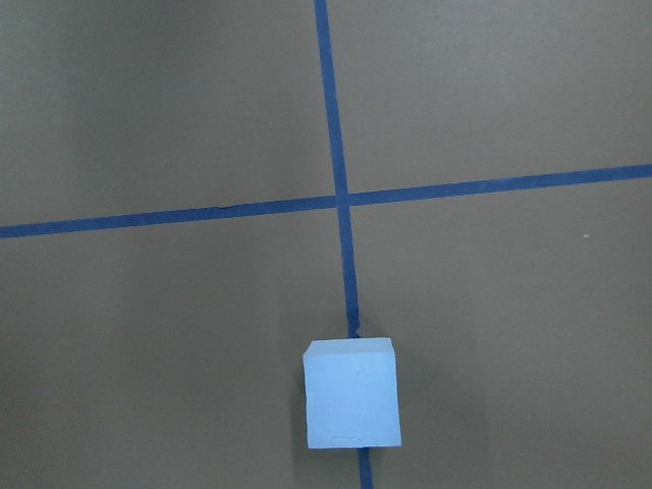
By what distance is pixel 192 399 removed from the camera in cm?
37.4

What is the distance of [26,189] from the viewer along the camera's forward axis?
1.295ft

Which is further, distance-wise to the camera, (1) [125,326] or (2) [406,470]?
(1) [125,326]

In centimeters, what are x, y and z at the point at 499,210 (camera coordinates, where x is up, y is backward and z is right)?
(2.5, -35.9, 13.3)

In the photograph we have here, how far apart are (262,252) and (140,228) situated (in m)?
0.104

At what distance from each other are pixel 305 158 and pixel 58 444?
12.11 inches

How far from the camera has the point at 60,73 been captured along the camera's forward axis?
0.397 meters

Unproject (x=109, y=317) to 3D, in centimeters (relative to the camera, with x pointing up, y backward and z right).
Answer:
(-6.1, -38.3, -17.7)

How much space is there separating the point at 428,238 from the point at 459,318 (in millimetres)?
65

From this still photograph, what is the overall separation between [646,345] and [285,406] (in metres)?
0.274

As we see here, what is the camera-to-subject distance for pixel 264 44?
15.03 inches

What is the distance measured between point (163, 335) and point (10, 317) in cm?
13.3

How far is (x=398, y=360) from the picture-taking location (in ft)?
1.184

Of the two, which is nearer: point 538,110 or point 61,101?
point 538,110

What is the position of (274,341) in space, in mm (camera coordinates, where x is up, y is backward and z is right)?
(-78, -370, -41)

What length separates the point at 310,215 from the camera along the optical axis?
37.2 cm

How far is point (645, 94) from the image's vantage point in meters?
0.353

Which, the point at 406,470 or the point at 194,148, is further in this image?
the point at 194,148

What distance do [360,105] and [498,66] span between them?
11.1cm

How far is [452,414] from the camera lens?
356mm

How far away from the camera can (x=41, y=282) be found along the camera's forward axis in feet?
1.279
